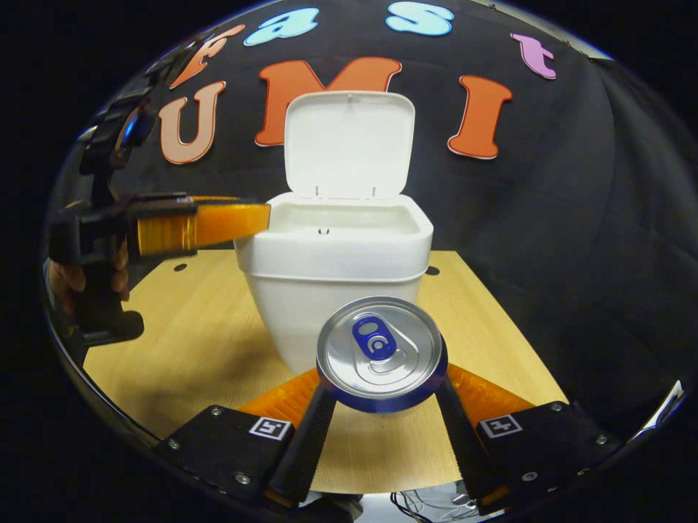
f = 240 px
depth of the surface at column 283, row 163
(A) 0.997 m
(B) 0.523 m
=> B
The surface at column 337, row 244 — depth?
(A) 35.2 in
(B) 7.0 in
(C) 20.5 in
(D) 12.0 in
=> B
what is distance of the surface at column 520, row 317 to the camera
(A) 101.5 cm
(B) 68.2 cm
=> B
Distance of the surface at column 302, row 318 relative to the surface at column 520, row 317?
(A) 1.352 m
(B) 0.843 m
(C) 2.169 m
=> B
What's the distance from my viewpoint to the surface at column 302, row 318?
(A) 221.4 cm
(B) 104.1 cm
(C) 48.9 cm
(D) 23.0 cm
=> D
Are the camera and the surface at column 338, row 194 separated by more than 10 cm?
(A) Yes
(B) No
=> A
